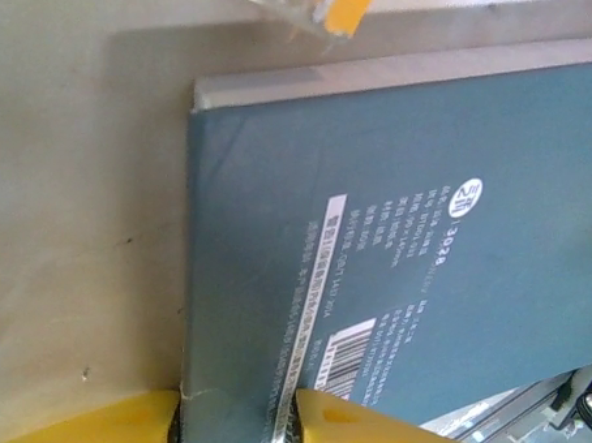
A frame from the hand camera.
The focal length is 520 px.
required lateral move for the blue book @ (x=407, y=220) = right
